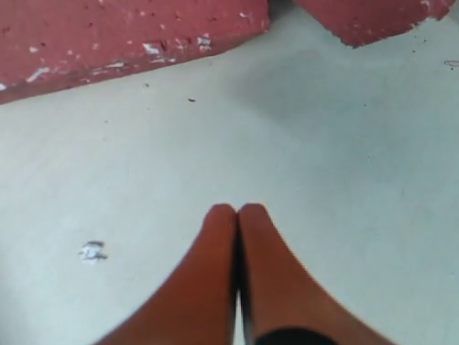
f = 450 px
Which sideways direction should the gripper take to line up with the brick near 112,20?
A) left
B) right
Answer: A
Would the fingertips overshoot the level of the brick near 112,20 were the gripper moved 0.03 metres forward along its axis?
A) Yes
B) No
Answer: B
